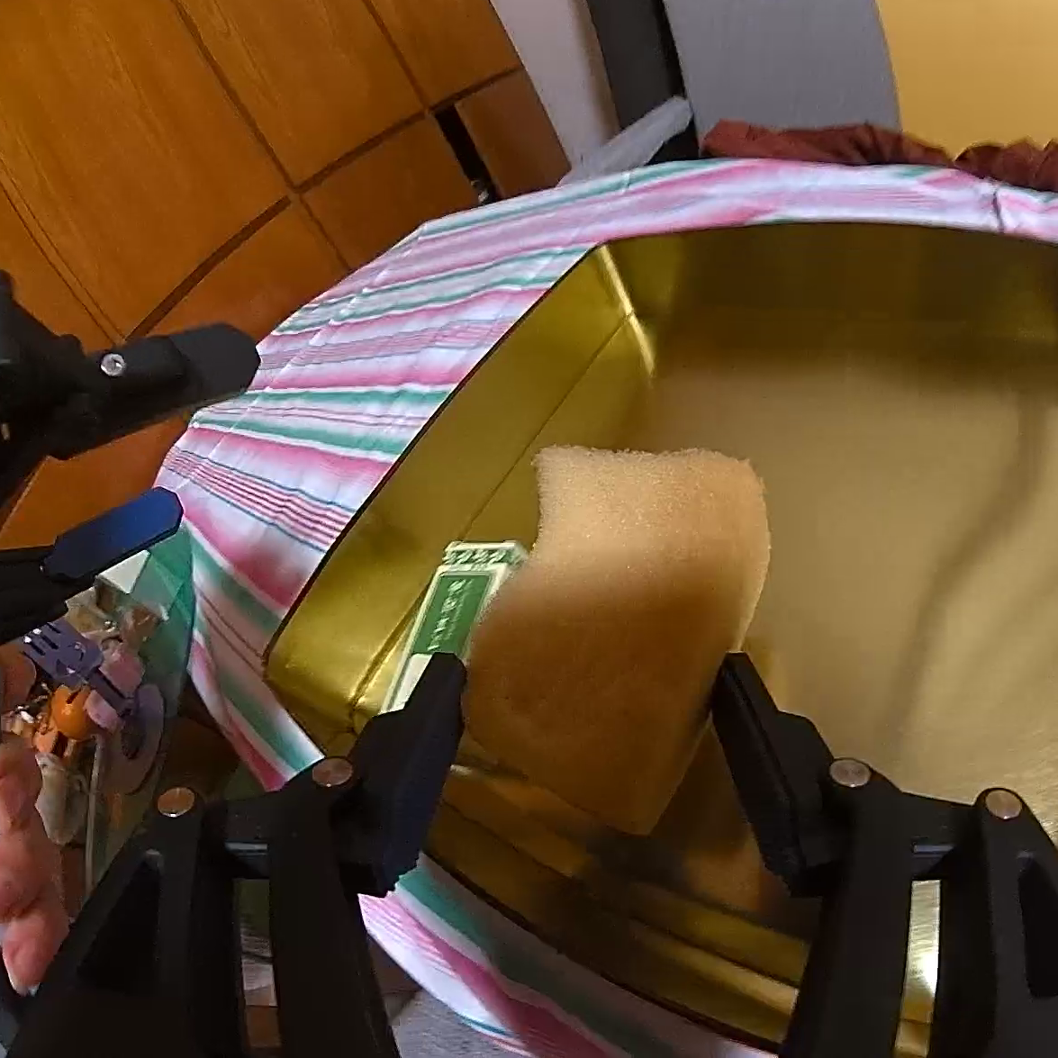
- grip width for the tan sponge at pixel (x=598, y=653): 5.0 cm.
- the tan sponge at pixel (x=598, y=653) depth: 11.1 cm.
